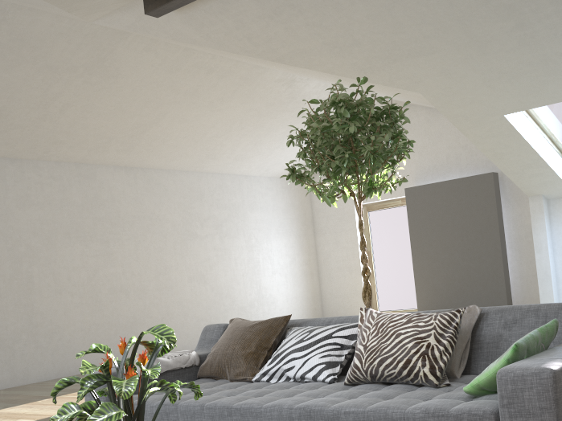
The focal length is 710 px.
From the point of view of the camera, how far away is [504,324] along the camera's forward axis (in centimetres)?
303

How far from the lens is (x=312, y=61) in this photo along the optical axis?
7479 mm

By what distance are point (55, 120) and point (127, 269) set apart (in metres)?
2.38

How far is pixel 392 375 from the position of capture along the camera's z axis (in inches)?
115

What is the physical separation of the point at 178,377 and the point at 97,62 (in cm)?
511

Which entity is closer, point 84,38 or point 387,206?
point 84,38

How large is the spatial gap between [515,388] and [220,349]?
204 cm

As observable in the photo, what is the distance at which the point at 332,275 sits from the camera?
43.0 feet

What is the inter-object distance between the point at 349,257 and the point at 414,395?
1021cm

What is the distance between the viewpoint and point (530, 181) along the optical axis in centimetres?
912

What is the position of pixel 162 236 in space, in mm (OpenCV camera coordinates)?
(-1719, 395, 10802)

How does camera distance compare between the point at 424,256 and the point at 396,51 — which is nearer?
the point at 396,51

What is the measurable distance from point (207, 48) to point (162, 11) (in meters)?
0.96

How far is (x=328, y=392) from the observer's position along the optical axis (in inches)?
118

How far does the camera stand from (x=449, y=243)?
438 inches

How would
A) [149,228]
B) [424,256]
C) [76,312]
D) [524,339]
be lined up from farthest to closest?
[424,256]
[149,228]
[76,312]
[524,339]

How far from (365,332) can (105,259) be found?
7.42 m

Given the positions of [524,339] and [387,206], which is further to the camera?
[387,206]

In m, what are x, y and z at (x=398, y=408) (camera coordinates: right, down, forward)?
(0.42, 0.71, 2.49)

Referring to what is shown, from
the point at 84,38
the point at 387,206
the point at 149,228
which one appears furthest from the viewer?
the point at 387,206

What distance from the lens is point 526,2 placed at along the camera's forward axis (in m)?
6.05

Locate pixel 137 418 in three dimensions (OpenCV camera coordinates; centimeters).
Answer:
(-41, 60, 209)

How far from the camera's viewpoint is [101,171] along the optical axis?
1021 cm
